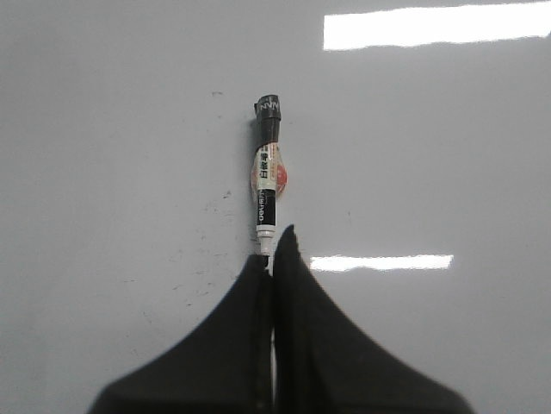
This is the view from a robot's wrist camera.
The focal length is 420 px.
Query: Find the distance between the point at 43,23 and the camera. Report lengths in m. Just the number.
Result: 0.385
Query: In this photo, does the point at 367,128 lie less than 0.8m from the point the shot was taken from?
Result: yes
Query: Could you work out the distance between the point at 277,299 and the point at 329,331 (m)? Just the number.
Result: 0.032
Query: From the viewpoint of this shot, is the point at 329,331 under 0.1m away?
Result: yes
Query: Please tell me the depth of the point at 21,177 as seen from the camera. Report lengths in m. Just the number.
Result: 0.354
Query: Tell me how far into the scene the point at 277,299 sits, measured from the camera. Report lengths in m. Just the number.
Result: 0.109
